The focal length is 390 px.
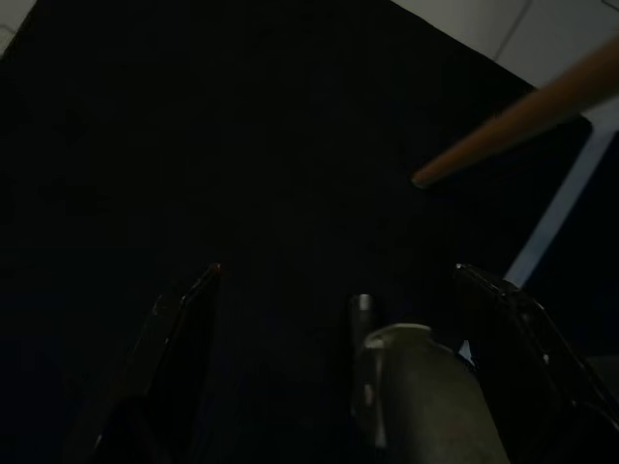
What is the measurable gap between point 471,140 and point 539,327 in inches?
10.41

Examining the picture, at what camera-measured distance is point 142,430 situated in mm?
65

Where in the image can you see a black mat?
(193, 145)

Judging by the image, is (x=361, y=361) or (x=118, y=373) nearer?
(x=118, y=373)

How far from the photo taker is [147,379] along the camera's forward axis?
0.213 feet

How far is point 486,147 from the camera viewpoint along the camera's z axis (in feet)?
0.945

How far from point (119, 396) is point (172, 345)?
0.48 inches

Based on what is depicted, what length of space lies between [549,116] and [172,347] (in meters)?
0.229

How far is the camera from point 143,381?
2.55 inches

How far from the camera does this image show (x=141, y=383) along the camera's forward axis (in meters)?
0.065

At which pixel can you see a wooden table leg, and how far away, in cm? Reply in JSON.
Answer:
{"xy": [513, 121], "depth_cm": 24.6}

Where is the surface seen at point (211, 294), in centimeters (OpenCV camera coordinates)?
(-2.4, 1.5, 9.6)

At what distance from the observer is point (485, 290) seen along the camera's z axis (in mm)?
91

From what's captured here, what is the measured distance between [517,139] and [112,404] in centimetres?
27.1

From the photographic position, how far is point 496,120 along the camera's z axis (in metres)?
0.268

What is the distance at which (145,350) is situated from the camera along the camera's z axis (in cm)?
7.0

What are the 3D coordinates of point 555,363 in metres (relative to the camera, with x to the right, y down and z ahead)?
(0.045, 0.024, 0.069)
